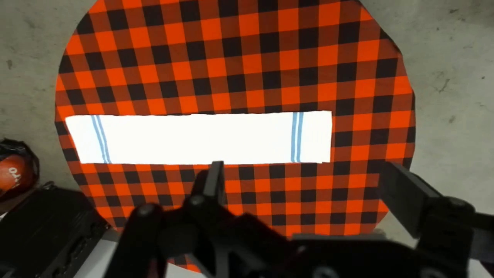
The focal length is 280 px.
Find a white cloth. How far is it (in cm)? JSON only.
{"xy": [200, 139], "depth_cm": 72.0}
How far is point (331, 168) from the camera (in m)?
0.722
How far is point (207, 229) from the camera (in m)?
0.102
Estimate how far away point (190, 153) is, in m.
0.740
